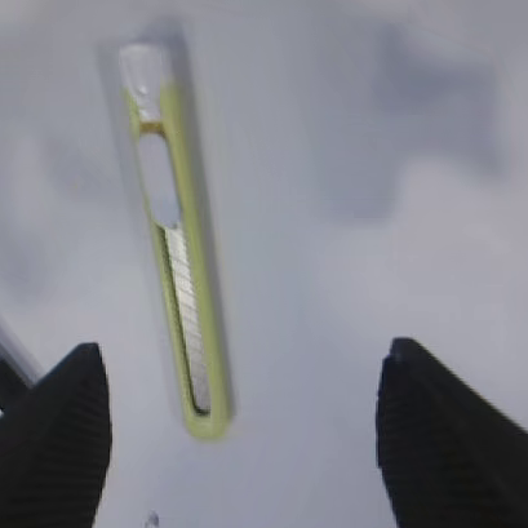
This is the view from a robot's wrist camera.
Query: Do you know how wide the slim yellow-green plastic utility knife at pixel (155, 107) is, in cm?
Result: roughly 1.5 cm
